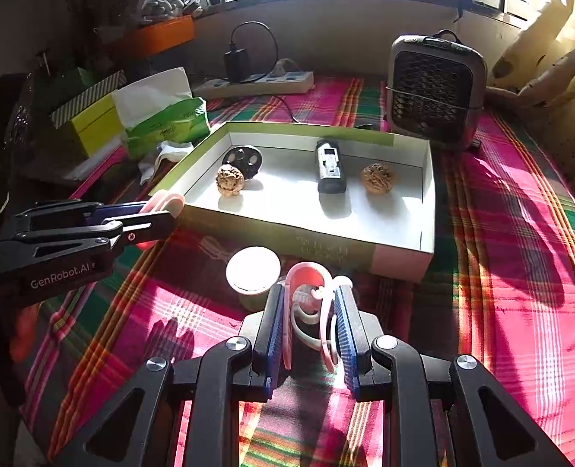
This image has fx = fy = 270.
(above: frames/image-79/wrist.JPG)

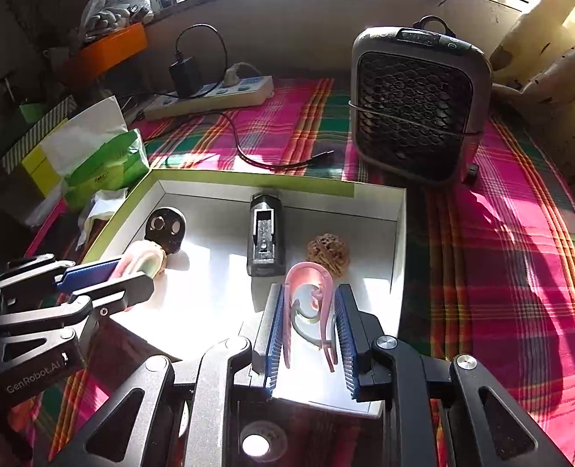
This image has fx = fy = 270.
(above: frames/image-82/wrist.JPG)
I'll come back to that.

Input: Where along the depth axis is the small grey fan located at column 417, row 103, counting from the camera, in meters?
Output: 0.164
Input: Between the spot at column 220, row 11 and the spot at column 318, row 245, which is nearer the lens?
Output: spot at column 318, row 245
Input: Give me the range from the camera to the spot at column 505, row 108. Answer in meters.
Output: 0.300
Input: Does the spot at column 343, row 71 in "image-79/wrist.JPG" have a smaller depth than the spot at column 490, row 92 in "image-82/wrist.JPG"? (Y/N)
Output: N.
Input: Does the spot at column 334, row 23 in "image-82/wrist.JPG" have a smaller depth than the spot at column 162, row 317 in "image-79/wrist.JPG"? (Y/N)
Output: N.
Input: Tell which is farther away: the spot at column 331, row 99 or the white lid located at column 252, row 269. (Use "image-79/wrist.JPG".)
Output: spot at column 331, row 99
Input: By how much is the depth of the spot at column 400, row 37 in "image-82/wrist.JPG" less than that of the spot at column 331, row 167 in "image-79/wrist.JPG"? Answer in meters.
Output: 0.097
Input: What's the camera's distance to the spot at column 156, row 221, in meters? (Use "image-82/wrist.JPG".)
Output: 0.211
